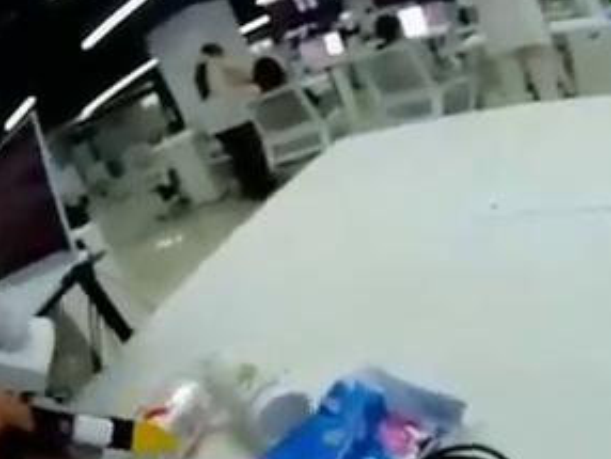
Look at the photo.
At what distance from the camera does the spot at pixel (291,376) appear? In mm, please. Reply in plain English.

From where the picture was taken, the spot at pixel (291,376) is about 428 millimetres away.

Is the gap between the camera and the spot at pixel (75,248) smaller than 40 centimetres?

No.

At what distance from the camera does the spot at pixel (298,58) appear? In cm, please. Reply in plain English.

The spot at pixel (298,58) sits 364.9 centimetres from the camera.

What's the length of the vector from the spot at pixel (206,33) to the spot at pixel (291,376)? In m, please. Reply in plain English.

The 3D distance between the spot at pixel (206,33) and the spot at pixel (291,376) comes to 4.766 metres.

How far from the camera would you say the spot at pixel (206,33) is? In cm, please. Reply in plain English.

In camera coordinates, the spot at pixel (206,33) has a depth of 447.6 centimetres.

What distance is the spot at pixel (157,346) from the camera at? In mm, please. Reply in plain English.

The camera is separated from the spot at pixel (157,346) by 604 millimetres.

